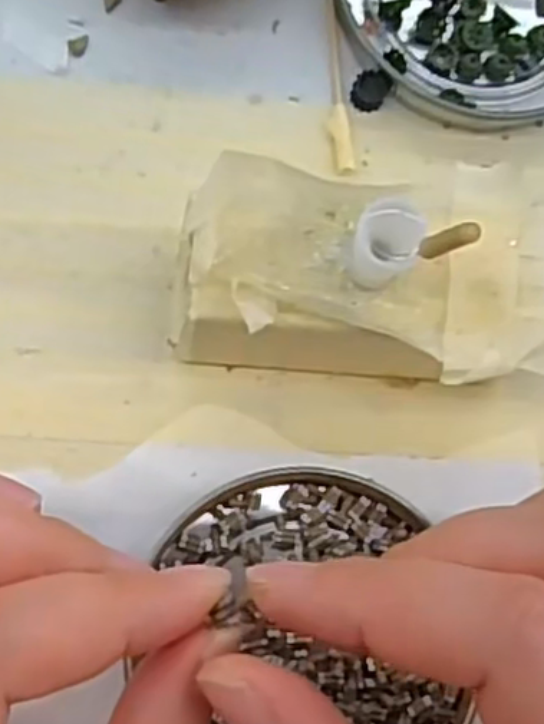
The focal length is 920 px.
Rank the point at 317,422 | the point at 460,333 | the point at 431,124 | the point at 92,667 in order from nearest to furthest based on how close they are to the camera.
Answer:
the point at 92,667
the point at 460,333
the point at 317,422
the point at 431,124

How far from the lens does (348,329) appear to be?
19.8 centimetres

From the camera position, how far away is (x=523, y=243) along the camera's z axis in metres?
0.207

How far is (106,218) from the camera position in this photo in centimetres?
23.1

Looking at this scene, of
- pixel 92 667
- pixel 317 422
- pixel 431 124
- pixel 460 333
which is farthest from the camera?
pixel 431 124

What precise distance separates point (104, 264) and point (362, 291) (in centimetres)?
6.7

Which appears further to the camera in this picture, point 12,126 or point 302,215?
point 12,126

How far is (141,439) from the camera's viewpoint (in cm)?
21.7

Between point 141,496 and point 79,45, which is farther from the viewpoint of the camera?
point 79,45

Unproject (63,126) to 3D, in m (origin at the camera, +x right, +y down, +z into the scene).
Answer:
(-0.052, -0.058, 0.236)

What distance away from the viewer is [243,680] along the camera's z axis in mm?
134

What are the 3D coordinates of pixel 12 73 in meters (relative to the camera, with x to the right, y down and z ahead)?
(-0.065, -0.071, 0.238)

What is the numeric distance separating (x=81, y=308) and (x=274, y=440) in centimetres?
5.7

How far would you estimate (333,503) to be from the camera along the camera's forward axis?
0.212 meters

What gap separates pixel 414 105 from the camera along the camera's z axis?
25.1 cm

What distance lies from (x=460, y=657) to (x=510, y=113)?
16.8cm

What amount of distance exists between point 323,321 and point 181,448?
47 millimetres

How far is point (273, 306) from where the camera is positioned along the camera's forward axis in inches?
7.57

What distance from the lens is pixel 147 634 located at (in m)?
0.138

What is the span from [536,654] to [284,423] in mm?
106

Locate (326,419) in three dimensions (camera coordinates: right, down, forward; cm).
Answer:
(1.3, 1.4, 22.3)

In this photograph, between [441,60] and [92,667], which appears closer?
[92,667]

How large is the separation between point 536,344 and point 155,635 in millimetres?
107
